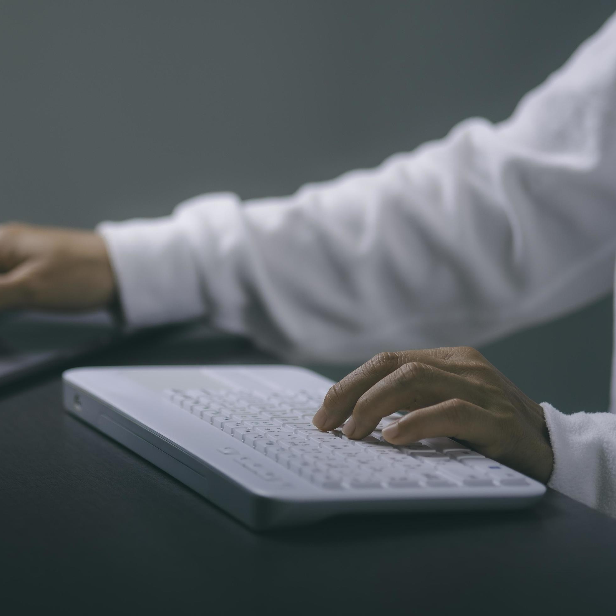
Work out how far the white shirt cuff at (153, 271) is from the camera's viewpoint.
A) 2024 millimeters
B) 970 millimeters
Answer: B) 970 millimeters
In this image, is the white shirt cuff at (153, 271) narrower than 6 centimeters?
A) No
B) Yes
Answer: A) No
